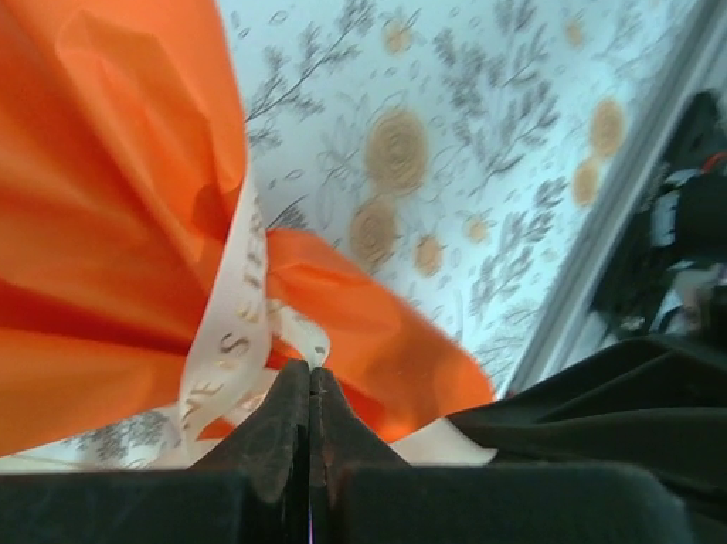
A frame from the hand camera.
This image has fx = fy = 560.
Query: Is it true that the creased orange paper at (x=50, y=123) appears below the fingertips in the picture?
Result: No.
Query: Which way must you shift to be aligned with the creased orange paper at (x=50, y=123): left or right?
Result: Pretty sure it's left.
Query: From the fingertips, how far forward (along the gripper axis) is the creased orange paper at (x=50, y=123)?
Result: 4.2 centimetres.
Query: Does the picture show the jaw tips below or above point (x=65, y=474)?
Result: The jaw tips appear above point (x=65, y=474) in the picture.
